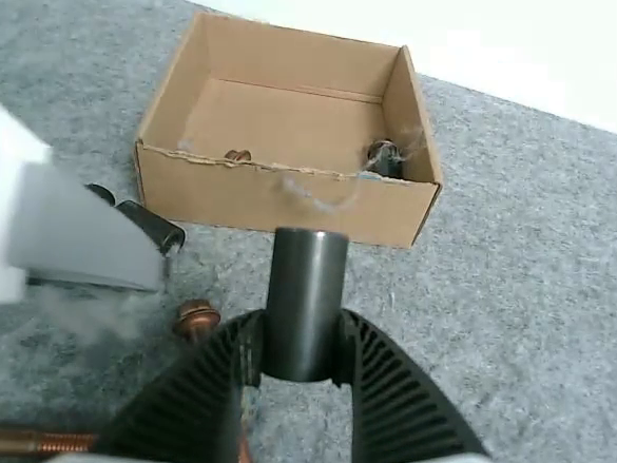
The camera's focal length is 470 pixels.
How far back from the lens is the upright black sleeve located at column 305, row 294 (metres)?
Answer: 0.118 metres
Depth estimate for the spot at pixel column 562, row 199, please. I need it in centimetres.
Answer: 33.1 centimetres
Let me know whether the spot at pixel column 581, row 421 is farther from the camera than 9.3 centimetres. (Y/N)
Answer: Y
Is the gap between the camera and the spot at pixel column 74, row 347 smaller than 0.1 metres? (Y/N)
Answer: N
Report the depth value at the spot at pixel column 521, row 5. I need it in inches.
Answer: 14.7 inches
